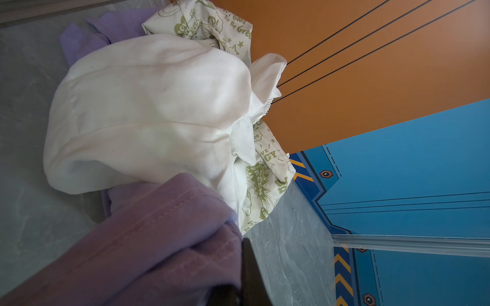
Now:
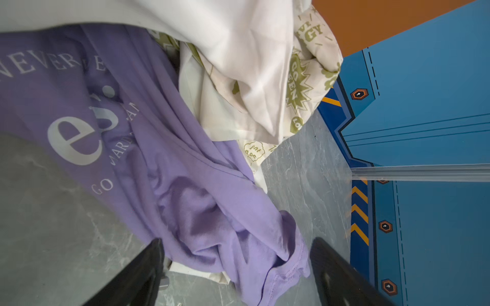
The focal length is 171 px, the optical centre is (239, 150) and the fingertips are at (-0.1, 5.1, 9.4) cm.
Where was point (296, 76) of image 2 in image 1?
[261, 180]
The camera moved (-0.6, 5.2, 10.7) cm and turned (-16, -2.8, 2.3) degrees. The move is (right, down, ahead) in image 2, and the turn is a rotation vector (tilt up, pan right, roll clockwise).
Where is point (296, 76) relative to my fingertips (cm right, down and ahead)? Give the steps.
Same point in image 1: (261, 180)
Lens distortion: small, but non-square pixels can throw off triangulation
Depth ≈ 20.4 cm
Right of the camera ≈ 6.8 cm
Down from the camera ≈ -8.2 cm
From the fingertips = (right, down, depth) - fingertips = (6.8, -8.2, 20.4) - (-0.1, 5.1, 9.4) = (6.9, -13.3, 11.0) cm
Is that point where the fingertips would close? no
